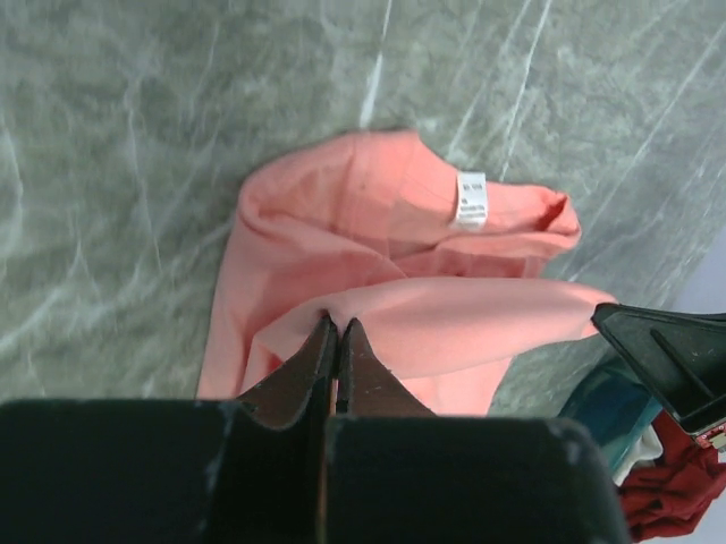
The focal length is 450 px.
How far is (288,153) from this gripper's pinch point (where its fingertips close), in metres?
0.075

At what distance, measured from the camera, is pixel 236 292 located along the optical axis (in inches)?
7.16

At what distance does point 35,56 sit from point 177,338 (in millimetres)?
110

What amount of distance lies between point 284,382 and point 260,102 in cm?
11.2

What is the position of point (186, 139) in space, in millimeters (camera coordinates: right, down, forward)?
(-60, -46, 152)

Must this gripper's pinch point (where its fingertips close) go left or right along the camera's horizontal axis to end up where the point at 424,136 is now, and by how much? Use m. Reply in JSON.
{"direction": "right", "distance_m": 0.036}

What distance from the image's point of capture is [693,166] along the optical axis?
1.408 feet

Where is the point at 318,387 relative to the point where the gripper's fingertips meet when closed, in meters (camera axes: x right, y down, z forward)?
(-0.003, 0.004, -0.062)

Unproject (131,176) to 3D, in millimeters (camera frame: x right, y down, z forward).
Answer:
(-77, -33, 147)

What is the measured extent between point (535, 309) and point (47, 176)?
0.730 feet

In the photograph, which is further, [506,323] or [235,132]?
[506,323]

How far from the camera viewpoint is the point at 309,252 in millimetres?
185

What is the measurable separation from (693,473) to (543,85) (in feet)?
1.570

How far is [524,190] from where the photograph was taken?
0.898ft

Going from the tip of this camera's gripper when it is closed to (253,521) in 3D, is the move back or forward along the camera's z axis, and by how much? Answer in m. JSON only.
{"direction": "back", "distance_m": 0.104}

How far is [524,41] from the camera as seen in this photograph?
8.67 inches

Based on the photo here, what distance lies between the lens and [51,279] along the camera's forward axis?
148 millimetres

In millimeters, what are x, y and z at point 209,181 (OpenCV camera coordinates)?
(-56, -34, 163)

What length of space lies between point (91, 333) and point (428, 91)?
0.172 m

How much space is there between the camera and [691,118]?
374 millimetres

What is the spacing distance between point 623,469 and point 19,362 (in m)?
0.556

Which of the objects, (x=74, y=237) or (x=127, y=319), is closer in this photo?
(x=74, y=237)

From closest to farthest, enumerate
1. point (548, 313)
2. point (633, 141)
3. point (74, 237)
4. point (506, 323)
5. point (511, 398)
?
1. point (74, 237)
2. point (506, 323)
3. point (548, 313)
4. point (633, 141)
5. point (511, 398)

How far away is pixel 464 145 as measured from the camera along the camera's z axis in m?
0.231

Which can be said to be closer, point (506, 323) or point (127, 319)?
point (127, 319)

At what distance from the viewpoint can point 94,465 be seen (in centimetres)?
3.1

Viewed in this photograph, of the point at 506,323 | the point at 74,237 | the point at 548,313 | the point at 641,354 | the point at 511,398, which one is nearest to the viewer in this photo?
the point at 74,237
